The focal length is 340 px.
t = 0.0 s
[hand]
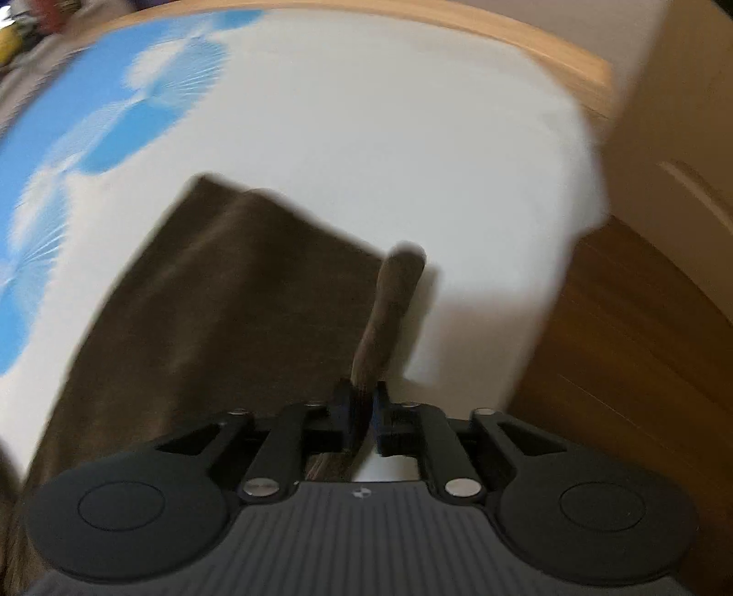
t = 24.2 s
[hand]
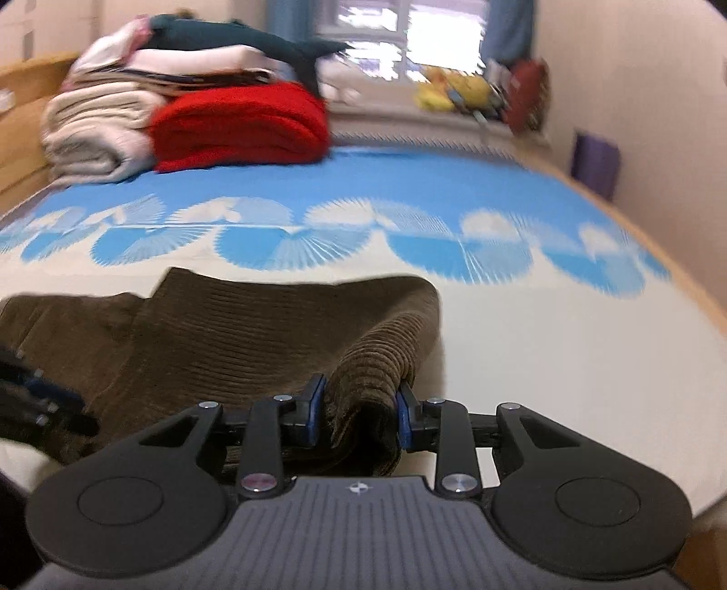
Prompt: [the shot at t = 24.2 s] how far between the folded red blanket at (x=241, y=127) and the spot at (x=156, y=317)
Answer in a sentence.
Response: It's about 76.8 cm.

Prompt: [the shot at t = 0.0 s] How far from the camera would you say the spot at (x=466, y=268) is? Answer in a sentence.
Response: I'd estimate 19.0 cm.

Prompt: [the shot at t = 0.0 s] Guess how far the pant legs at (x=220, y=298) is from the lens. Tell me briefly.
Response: 19.6 cm from the camera.

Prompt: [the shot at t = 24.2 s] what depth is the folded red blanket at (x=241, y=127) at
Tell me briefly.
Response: 84.2 cm, roughly.

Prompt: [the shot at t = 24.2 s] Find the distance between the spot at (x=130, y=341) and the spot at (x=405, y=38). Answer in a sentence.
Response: I get 235.1 cm.

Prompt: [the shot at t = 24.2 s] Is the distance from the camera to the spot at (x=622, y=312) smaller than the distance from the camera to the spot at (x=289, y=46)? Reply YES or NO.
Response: YES

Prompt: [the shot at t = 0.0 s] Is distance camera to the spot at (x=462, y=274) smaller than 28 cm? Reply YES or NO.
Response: YES

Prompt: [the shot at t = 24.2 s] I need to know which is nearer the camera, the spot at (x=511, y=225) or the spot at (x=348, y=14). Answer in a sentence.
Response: Pretty sure it's the spot at (x=511, y=225).

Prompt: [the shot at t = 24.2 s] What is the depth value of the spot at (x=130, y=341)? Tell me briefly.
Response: 28.7 cm.

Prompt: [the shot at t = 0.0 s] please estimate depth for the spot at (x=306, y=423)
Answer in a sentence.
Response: It's roughly 8.8 cm from the lens.

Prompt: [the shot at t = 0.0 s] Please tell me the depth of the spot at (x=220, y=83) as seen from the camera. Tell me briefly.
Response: Looks like 29.1 cm.

